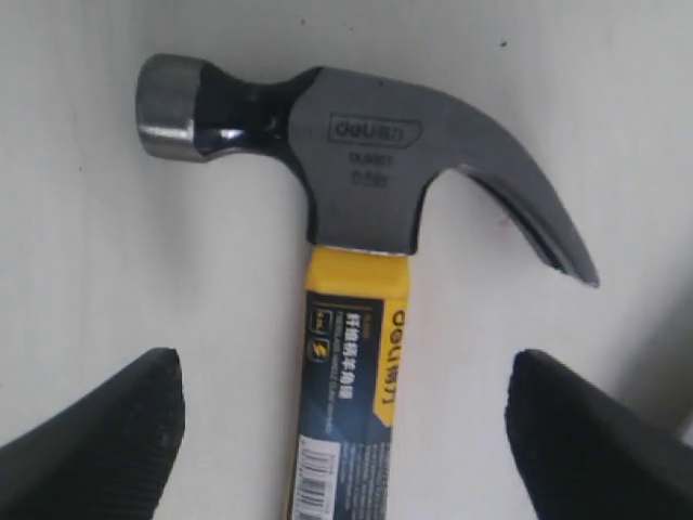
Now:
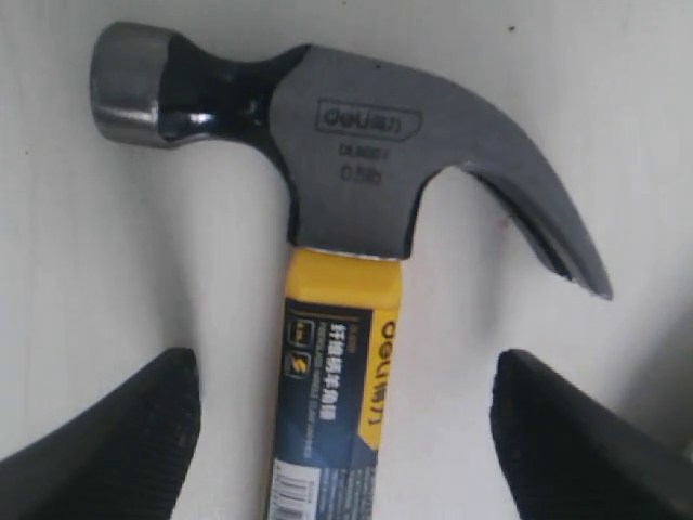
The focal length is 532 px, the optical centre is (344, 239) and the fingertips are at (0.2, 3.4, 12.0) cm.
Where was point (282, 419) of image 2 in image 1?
[306, 399]
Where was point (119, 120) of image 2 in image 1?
[161, 139]
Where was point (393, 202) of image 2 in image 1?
[398, 202]
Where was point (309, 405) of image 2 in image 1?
[329, 386]
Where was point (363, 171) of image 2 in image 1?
[370, 176]
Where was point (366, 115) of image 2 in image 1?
[372, 126]
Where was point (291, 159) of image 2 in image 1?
[308, 167]
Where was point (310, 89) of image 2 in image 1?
[322, 105]
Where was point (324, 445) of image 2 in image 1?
[343, 422]
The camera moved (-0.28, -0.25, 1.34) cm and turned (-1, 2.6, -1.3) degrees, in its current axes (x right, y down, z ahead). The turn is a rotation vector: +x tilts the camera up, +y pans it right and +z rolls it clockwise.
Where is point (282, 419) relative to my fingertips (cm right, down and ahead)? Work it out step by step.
Same point in image 1: (306, 399)
Lens distortion: small
Corrected for the turn = (306, 399) rotated by (1, -2.6, 1.3) degrees = (278, 388)
Parallax in y = 388 - 419 = -31 px
Pixels from centre = 388 - 239 = 149 px
Depth = (focal length * move down - pixels from centre * move ahead) / parallax = (532 * (-0.25) - 149 * 1.34) / (-31) = (-133 - 199.66) / (-31) = -332.66 / (-31) = 10.7 cm
Right of the camera = (x - centre x) * depth / focal length = (282 - 344) * 10.7 / 532 = -1.2 cm
Down from the camera = (y - centre y) * depth / focal length = (419 - 239) * 10.7 / 532 = 3.6 cm
From the fingertips = (right, down, depth) - fingertips = (-1.2, 3.6, 10.7) - (0.2, 3.4, 12.0) = (-1.4, 0.2, -1.3) cm
Between the fingers? yes
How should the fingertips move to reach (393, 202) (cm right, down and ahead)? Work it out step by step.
Same point in image 1: (398, 202)
Lens distortion: small
Corrected for the turn = (398, 202) rotated by (1, -2.6, 1.3) degrees = (375, 194)
Parallax in x = 375 - 393 = -18 px
Pixels from centre = 375 - 344 = 31 px
Depth = (focal length * move right - pixels from centre * move ahead) / parallax = (532 * (-0.28) - 31 * 1.34) / (-18) = (-148.96 - 41.54) / (-18) = -190.5 / (-18) = 10.6 cm
Right of the camera = (x - centre x) * depth / focal length = (393 - 344) * 10.6 / 532 = 1.0 cm
Down from the camera = (y - centre y) * depth / focal length = (202 - 239) * 10.6 / 532 = -0.7 cm
From the fingertips = (right, down, depth) - fingertips = (1.0, -0.7, 10.6) - (0.2, 3.4, 12.0) = (0.8, -4.1, -1.4) cm
Between the fingers? no
